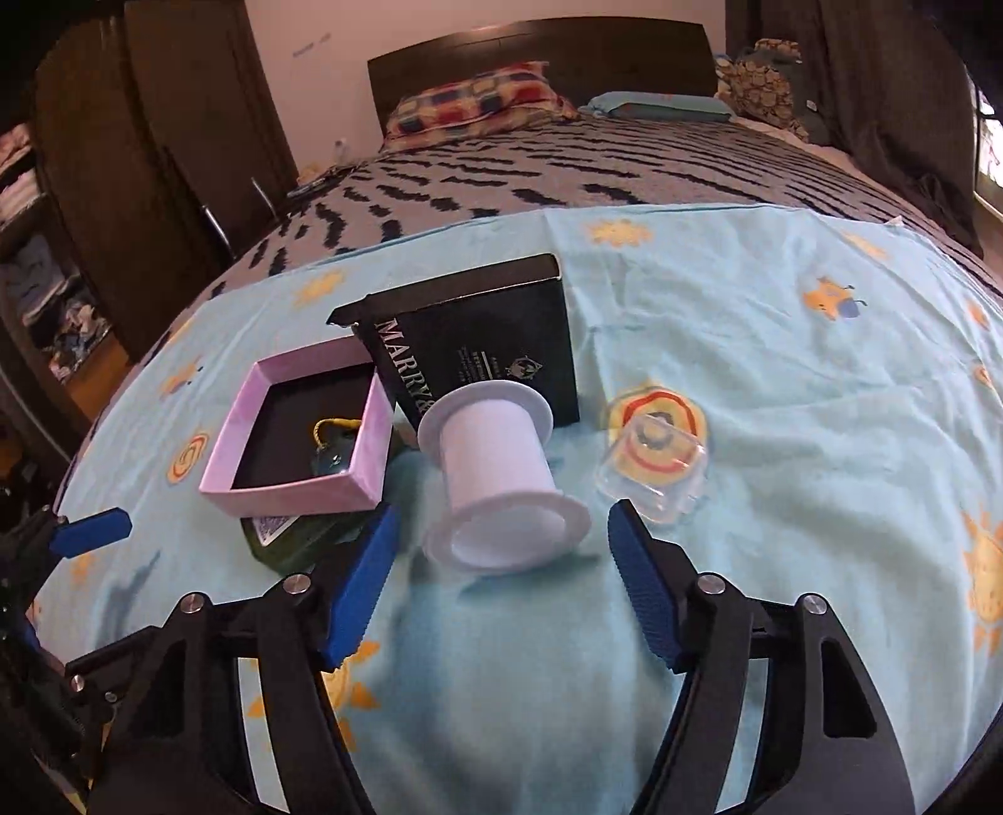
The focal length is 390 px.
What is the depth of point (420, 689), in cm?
10.0
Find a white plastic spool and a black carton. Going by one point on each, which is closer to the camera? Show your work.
White plastic spool: pixel (501, 483), depth: about 9.5 cm
Black carton: pixel (476, 350), depth: about 13.3 cm
Depths: 9.5 < 13.3
Closer to the camera: white plastic spool
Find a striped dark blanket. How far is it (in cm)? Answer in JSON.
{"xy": [596, 175], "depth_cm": 44.3}
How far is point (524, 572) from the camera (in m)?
0.123
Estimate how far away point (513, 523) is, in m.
0.100
